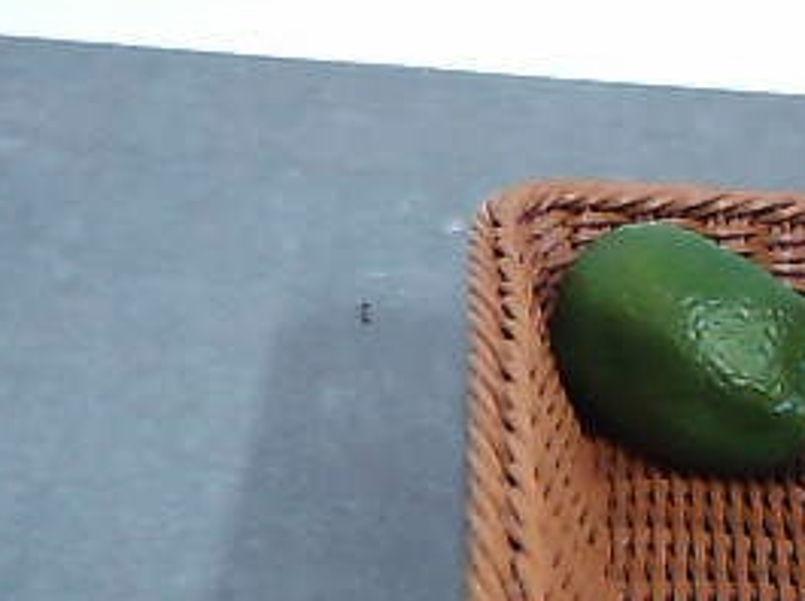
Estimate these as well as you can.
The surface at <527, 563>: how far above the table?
Measured up from the table, the surface at <527, 563> is at 67 mm.
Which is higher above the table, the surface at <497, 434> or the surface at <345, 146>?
The one that's higher is the surface at <497, 434>.
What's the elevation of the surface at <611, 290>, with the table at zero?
The surface at <611, 290> is 59 mm above the table.
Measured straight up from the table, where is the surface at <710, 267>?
Relative to the table, the height of the surface at <710, 267> is 66 mm.
